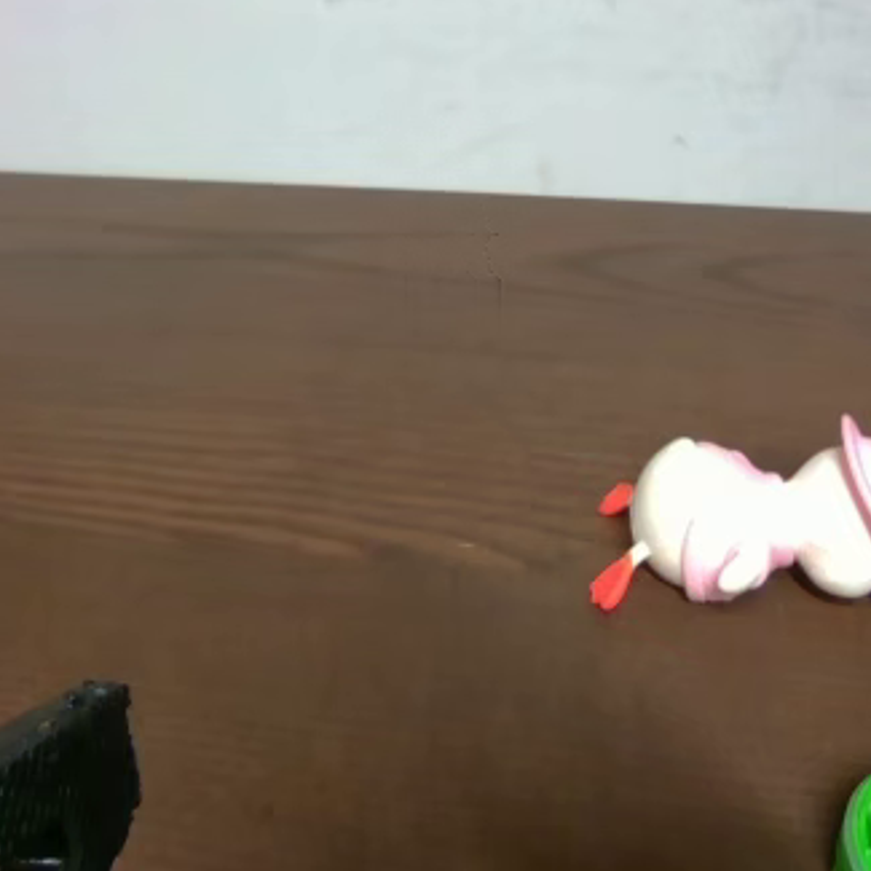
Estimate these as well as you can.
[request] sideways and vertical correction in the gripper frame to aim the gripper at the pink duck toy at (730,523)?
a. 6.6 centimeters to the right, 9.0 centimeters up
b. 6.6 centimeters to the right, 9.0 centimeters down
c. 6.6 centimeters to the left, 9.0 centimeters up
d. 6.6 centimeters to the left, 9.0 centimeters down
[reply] b
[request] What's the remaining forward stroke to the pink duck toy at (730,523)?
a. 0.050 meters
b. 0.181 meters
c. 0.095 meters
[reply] b
